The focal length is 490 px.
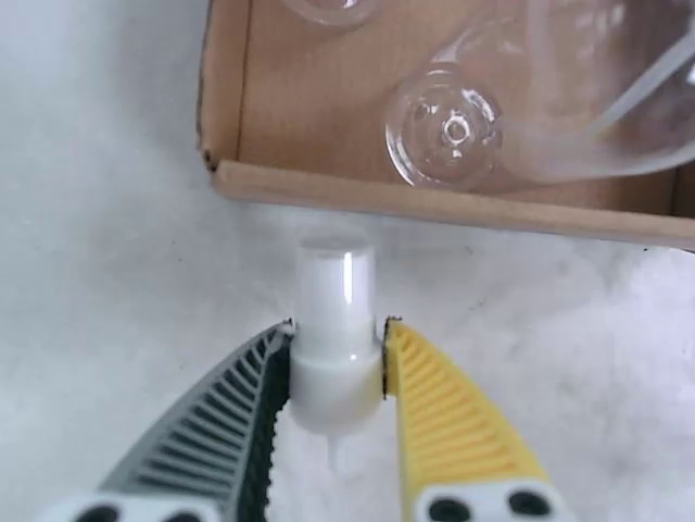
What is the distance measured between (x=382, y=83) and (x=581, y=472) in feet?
0.491

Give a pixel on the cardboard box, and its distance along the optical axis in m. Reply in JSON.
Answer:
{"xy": [434, 204], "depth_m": 0.112}

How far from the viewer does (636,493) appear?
0.570ft

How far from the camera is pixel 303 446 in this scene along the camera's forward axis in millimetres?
159

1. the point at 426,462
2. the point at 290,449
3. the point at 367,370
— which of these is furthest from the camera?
the point at 290,449

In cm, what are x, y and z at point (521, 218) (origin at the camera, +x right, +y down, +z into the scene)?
(4.1, -1.1, 11.5)

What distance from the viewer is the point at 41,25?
5.93 inches

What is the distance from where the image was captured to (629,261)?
0.564 ft

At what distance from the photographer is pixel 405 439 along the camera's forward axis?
0.092m

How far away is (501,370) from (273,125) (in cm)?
11.2

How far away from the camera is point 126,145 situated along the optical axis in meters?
0.152

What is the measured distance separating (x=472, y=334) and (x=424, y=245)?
0.035 meters

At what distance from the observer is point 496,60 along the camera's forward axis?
165mm

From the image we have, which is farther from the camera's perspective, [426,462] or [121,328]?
[121,328]

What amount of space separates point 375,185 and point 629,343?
120 millimetres

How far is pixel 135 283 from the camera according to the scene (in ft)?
0.497

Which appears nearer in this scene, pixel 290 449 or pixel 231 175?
pixel 231 175

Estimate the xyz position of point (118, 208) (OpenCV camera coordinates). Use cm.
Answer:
(-7.1, -1.7, 15.1)
